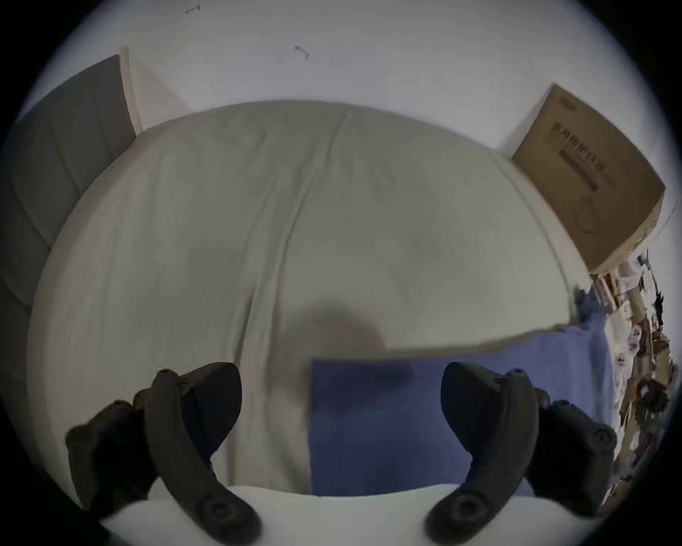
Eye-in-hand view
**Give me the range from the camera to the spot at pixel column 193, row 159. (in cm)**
Its depth is about 23.2 cm.

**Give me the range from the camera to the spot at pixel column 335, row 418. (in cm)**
Its depth is about 10.1 cm.

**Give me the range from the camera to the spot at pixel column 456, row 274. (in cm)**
Its depth is about 17.4 cm.

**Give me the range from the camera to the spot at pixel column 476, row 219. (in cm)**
Its depth is about 23.2 cm.

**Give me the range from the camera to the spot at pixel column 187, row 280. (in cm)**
Its depth is about 13.6 cm.

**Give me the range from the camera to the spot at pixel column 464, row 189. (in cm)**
Its depth is about 27.1 cm.

